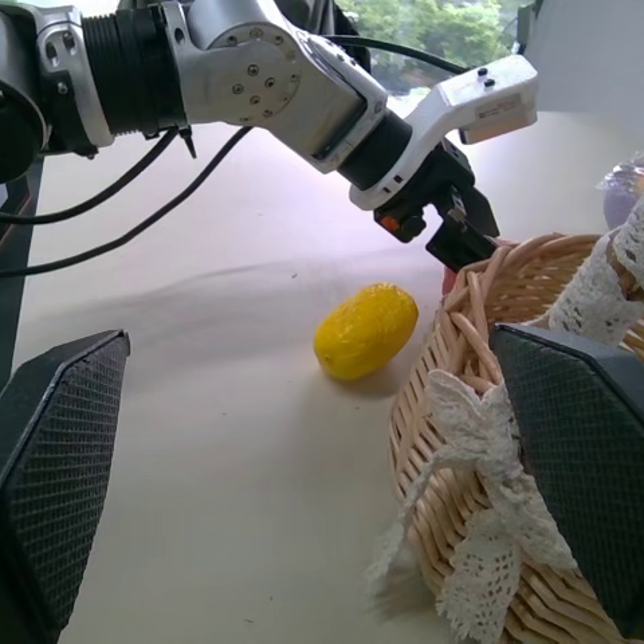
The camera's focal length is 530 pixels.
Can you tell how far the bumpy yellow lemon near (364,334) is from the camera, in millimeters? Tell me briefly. The z-distance from the camera to the bumpy yellow lemon near (364,334) is 296 mm.
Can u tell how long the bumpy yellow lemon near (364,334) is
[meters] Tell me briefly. The overall length of the bumpy yellow lemon near (364,334) works out to 0.064 m.
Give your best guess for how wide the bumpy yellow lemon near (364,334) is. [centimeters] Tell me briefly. The estimated width of the bumpy yellow lemon near (364,334) is 4.2 cm.
